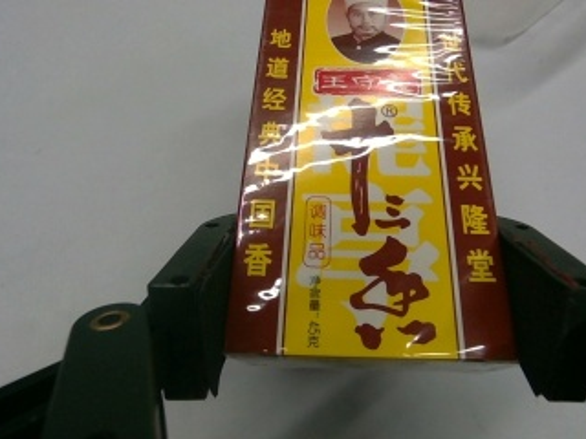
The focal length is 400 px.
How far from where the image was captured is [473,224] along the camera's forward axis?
8.0 centimetres

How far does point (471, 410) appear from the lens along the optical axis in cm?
12.0

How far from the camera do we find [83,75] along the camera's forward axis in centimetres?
20.8

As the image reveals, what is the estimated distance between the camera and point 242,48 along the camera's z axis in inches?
8.39

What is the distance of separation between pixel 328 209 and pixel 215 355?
35 mm

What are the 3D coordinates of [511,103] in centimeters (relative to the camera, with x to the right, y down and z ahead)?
(10.7, -5.7, 18.4)

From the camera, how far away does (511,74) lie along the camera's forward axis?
0.195 metres

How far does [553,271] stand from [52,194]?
180 mm

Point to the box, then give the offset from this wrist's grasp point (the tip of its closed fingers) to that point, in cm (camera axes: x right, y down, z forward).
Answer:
[367, 174], offset (-0.3, -1.7, -2.8)

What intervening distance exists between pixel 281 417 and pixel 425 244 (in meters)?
0.078

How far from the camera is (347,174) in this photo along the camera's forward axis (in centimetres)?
8.5

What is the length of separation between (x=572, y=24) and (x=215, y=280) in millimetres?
254

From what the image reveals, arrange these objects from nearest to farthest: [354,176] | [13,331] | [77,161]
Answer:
[354,176] < [13,331] < [77,161]

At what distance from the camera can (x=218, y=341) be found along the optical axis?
0.075 m

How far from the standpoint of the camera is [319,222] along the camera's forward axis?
0.266 ft

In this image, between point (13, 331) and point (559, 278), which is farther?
point (13, 331)

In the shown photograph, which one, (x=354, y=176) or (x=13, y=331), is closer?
(x=354, y=176)

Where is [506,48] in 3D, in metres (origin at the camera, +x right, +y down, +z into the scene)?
(0.115, -0.092, 0.205)
